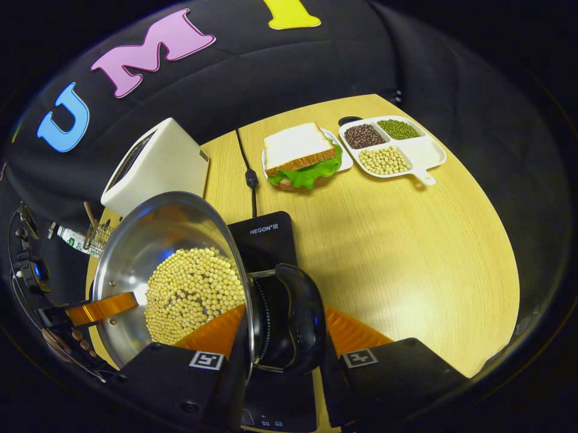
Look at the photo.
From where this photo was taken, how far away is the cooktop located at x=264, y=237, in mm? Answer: 205mm.
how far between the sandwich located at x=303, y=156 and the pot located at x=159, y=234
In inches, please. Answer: 8.8in.
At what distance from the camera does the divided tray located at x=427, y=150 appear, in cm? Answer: 22.8cm.
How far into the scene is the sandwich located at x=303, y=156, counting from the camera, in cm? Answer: 24.5cm.
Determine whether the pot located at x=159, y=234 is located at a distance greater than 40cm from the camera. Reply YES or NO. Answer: NO.
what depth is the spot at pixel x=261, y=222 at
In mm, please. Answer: 217mm.
